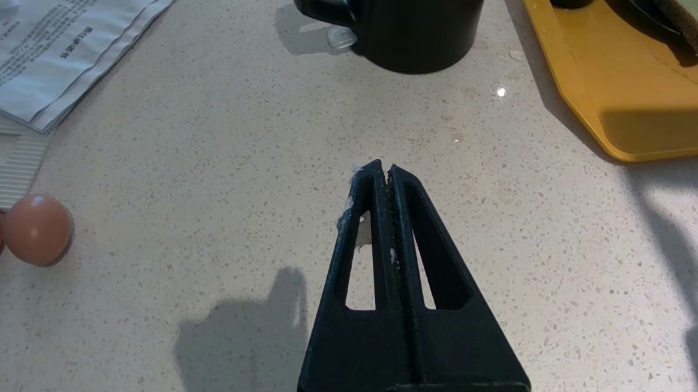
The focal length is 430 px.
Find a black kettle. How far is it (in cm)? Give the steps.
Location: (408, 11)
Edges: (301, 12), (479, 12)
Size in pixels = 479 - 301 = 178 px
Physical size ≈ 16.4 cm
Distance from the camera = focal length * physical size / size in pixels = 430 * 16.4 / 178 = 39.6 cm
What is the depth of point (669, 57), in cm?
45.1
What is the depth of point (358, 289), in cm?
34.7
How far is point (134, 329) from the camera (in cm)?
34.2
